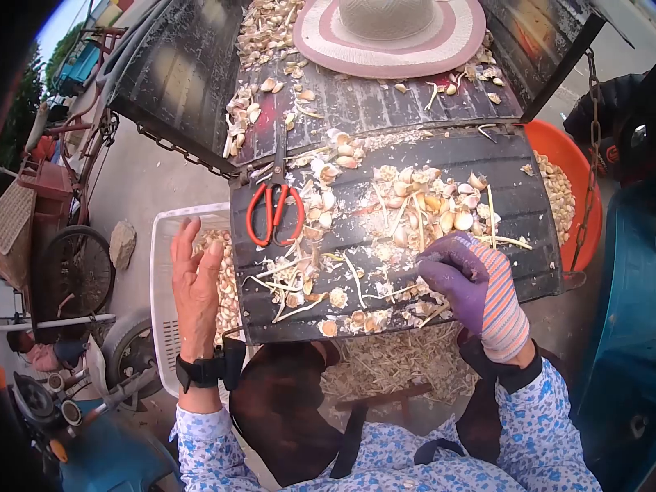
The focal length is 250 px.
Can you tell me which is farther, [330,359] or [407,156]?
[330,359]

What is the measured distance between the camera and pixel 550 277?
279 mm

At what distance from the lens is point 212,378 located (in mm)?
253

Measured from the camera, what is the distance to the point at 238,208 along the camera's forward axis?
419 mm

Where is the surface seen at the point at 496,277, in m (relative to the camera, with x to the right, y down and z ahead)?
(0.139, 0.026, 0.174)

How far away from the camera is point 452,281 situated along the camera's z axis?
0.197 metres

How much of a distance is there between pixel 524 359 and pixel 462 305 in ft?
0.307

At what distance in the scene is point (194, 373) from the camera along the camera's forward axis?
0.226 meters

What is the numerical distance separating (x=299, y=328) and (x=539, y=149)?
36.83 inches

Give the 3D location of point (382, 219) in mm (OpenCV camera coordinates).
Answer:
(76, -38, 348)

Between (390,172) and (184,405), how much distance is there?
1.386 ft

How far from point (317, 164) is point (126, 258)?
50.39 inches

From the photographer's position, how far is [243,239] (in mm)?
409

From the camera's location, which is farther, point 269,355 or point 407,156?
point 269,355

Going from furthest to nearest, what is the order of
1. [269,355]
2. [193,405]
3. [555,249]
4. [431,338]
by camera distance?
[431,338] → [269,355] → [555,249] → [193,405]

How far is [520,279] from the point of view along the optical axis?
0.952ft

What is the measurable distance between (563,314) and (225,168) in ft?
3.570

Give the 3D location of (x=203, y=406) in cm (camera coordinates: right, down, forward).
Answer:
(-15.6, 18.8, 22.8)

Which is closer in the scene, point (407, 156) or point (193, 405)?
point (193, 405)

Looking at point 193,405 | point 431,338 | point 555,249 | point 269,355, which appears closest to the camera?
point 193,405

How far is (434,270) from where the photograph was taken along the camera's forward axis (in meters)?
0.212

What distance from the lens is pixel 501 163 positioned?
1.032 feet

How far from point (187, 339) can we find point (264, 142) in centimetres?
32.8
